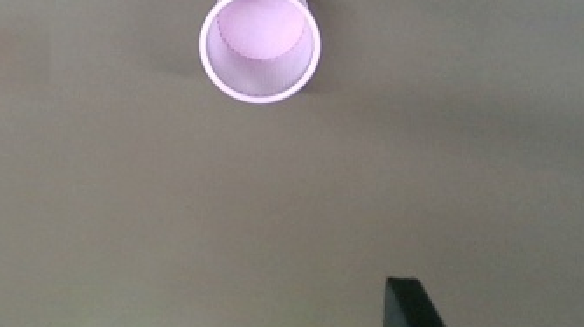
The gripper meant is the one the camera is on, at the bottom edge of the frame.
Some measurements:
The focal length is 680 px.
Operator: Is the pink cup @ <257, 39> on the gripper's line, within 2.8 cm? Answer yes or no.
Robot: no
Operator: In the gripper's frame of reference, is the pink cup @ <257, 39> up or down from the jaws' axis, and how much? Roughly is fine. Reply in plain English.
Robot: In the gripper's frame, the vertical correction needed to align with the pink cup @ <257, 39> is 0.05 m up.
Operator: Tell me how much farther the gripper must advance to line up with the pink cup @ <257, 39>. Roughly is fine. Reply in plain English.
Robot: The approach-axis offset between the TCP and the pink cup @ <257, 39> is 0.43 m.
